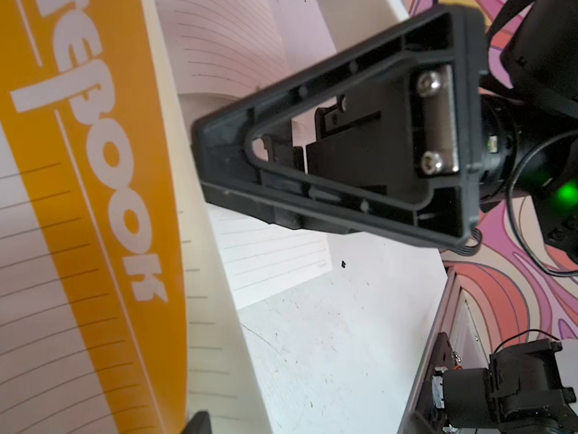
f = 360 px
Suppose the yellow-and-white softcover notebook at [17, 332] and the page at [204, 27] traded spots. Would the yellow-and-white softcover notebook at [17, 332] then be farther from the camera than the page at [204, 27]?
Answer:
yes
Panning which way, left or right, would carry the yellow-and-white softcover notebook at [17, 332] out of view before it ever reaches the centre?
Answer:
right
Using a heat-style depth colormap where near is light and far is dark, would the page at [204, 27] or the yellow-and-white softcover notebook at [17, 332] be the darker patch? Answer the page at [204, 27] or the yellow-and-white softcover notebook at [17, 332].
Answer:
the page
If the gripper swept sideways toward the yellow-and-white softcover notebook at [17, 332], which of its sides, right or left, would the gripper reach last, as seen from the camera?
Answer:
left
